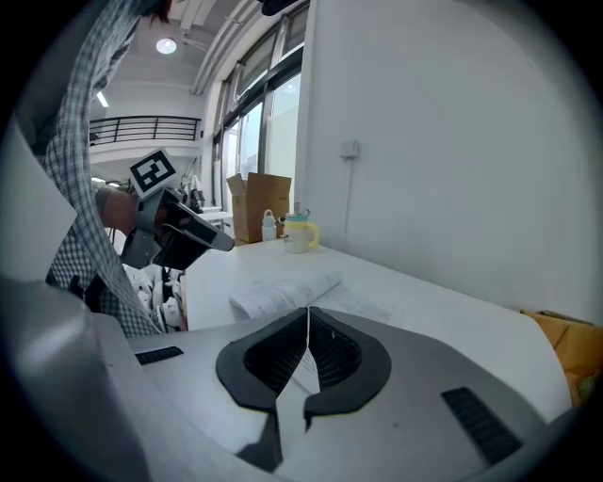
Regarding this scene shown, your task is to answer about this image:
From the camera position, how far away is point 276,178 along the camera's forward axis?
0.906m

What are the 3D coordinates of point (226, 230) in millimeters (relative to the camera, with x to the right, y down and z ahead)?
(-1143, -148, 1907)

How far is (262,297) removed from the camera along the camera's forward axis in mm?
260

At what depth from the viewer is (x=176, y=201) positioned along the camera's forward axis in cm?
14.7

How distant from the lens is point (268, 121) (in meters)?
1.496

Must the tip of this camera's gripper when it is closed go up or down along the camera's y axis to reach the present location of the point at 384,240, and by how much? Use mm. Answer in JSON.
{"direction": "up", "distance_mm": 52}

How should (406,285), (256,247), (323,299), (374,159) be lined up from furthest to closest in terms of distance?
(256,247) > (374,159) > (406,285) > (323,299)

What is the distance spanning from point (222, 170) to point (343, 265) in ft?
10.702

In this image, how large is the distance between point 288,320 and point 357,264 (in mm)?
505

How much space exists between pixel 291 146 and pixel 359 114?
94.4 centimetres

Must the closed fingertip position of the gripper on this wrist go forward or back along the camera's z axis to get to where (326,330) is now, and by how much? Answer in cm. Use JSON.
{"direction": "back", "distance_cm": 2.6}

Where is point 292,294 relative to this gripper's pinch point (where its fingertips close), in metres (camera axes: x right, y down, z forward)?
(-0.019, 0.056, 0.171)

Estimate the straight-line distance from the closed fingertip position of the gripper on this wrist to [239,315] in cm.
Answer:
23.4

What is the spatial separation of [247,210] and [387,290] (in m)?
0.816

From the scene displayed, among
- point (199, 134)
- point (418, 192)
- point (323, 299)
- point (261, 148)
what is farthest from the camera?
point (199, 134)

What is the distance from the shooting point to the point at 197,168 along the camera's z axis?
130.14 inches

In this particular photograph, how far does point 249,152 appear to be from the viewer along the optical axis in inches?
74.00

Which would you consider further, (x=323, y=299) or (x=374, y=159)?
(x=374, y=159)

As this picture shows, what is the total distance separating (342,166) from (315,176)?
0.605ft

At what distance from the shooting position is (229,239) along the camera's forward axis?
19.8 centimetres

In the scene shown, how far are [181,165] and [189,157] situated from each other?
33.7 cm

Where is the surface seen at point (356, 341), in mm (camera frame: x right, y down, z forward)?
(26, 52, 62)

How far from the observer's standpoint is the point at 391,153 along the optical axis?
1.641ft

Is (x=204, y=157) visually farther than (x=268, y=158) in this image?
Yes

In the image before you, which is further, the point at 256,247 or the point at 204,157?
the point at 204,157

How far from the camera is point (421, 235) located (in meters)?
0.481

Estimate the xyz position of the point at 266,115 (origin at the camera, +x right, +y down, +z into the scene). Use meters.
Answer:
(-0.508, -1.618, 1.454)
